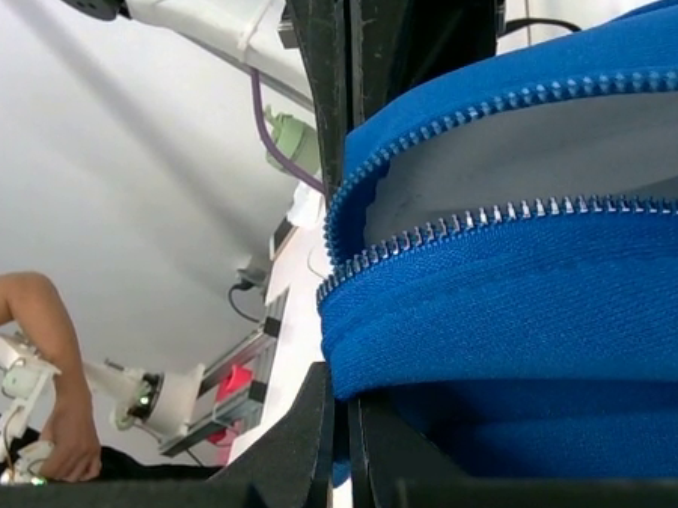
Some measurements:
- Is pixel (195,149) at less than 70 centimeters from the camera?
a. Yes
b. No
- b
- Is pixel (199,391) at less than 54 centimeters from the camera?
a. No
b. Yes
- a
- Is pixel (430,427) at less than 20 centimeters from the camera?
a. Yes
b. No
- a
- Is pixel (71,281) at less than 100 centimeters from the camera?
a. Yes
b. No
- b
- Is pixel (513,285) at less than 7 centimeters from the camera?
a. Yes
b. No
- b
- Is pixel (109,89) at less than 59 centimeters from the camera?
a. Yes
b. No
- b
